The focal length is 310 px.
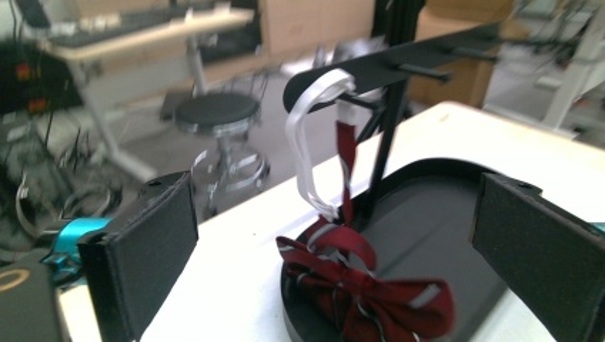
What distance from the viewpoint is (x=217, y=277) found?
0.959 ft

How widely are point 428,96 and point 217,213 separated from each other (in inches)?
60.45

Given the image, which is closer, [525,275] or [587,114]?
[525,275]

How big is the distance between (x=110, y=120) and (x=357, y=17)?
2503 millimetres

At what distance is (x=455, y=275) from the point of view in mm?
285

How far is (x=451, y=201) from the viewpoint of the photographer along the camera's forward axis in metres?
0.37

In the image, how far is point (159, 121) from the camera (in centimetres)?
202.2

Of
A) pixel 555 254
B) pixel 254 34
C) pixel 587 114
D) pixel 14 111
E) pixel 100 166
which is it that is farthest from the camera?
pixel 254 34

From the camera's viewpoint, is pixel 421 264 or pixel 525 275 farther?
pixel 421 264

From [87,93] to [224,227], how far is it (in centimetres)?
139.2

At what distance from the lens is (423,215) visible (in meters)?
0.35

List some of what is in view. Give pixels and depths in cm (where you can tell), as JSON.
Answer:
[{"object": "stand", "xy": [388, 67], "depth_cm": 20.7}, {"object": "dark red bow tie", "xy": [364, 292]}]

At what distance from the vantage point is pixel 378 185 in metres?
0.32

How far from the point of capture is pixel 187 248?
8.7 centimetres

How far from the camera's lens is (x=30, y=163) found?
1.21m

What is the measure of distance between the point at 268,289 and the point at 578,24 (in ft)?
14.71

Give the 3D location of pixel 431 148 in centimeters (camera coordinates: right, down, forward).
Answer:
(20.4, -3.5, 49.0)

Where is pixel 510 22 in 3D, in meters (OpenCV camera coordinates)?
(1.109, -0.798, 1.642)
